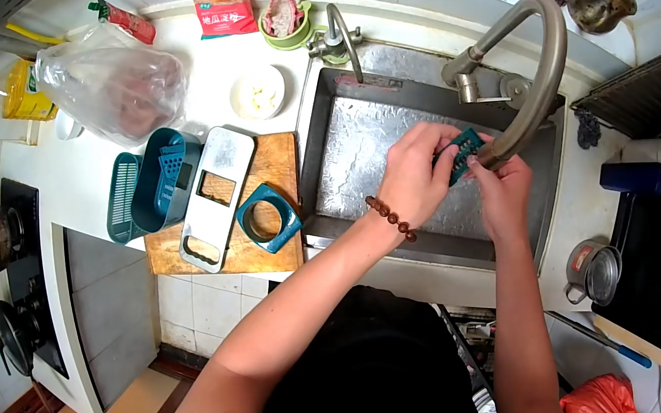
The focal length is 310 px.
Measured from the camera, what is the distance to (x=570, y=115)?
539 mm

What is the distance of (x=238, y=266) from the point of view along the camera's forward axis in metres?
0.621

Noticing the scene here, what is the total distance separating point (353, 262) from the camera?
315mm

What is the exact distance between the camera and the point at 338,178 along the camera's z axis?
2.705 feet

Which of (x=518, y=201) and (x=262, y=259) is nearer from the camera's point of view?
(x=518, y=201)

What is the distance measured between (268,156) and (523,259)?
1.557 ft

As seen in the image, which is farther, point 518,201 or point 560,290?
point 560,290

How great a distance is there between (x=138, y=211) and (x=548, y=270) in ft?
3.023

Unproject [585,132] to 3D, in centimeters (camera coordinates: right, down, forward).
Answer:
(58.3, -18.5, 52.5)

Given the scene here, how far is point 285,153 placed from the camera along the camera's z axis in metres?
0.590

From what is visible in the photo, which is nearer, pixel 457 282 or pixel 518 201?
pixel 518 201

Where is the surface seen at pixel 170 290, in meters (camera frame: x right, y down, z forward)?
(-0.895, 0.439, 1.506)

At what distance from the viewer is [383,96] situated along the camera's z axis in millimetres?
749

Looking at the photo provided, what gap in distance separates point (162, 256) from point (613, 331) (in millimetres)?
1120

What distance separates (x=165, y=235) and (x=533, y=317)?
0.704m

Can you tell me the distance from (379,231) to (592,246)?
0.574 meters

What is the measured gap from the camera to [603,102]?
17.97 inches

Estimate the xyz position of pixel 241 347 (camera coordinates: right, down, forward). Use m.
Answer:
(-0.093, 0.138, 0.278)

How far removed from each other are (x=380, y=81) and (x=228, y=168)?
1.197ft

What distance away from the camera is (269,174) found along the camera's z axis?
595mm

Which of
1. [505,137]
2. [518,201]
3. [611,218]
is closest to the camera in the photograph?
[505,137]

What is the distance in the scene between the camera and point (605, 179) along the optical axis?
543 millimetres

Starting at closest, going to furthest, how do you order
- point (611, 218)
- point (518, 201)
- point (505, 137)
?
point (505, 137) → point (518, 201) → point (611, 218)
